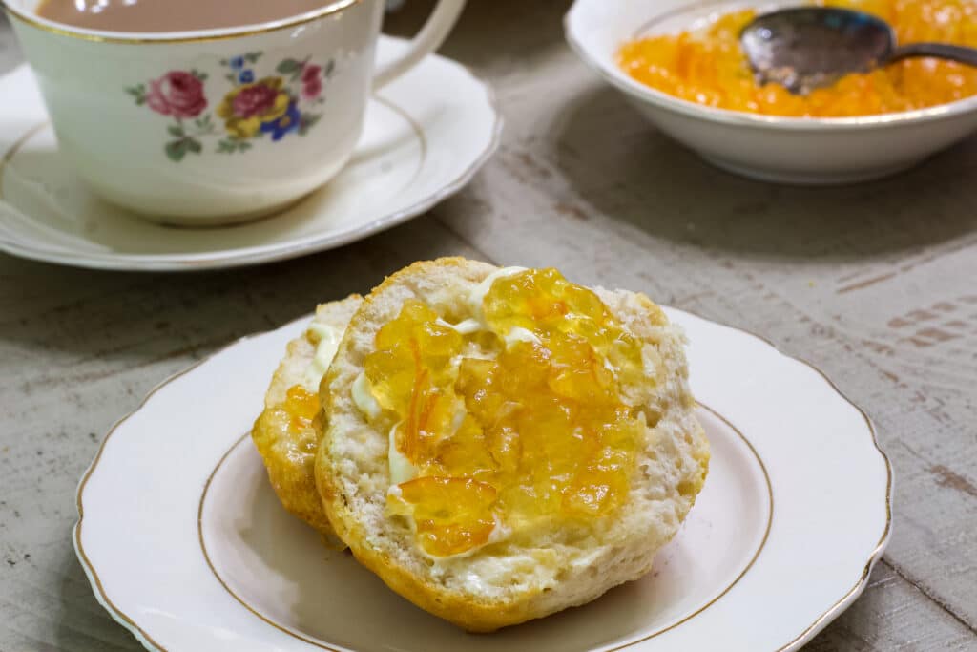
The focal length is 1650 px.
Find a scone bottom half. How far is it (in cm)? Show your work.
Location: (506, 440)
Endpoints: (327, 429), (705, 452)
Size in pixels = √((705 − 327)² + (452 − 429)²) = 379 px
Physical size ≈ 7.0 cm
Depth = focal length × physical size ÷ size in pixels = 1650 × 7.0 ÷ 379 = 30.5 cm
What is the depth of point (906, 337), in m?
0.396
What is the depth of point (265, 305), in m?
0.419
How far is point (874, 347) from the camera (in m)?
0.393
